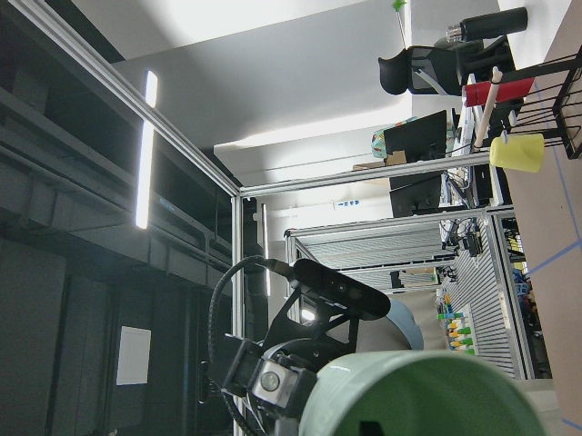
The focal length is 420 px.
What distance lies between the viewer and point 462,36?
4.382ft

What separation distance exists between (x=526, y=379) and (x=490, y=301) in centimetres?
41.8

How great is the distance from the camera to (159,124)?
103.2 centimetres

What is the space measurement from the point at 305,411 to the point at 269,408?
27mm

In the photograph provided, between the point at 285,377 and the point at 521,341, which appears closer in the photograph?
the point at 285,377

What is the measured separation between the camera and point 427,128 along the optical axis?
2121 millimetres

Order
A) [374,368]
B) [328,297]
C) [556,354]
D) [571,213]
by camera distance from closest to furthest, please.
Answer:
[374,368] → [328,297] → [571,213] → [556,354]

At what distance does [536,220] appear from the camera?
112.3 cm

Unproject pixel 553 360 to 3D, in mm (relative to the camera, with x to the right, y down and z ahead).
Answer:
(721, 396, 1149)

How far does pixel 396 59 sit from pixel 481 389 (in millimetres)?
2980

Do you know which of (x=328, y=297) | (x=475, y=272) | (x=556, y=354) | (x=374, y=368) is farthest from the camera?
(x=475, y=272)

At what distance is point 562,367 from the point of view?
1.085m

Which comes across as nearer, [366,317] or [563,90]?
[366,317]

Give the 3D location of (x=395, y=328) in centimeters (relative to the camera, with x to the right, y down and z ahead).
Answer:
(11.0, 11.8, 44.3)

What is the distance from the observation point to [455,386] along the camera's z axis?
0.711 feet

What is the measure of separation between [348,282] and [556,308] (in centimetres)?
97.5

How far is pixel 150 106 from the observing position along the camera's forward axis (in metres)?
0.986

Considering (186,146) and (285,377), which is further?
(186,146)

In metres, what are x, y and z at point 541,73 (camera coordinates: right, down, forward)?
(0.412, -0.237, 0.688)

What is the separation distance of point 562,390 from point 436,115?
135.9 cm

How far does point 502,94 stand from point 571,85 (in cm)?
38.2

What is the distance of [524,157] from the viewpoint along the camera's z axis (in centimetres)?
80.2

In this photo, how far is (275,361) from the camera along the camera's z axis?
0.232 meters
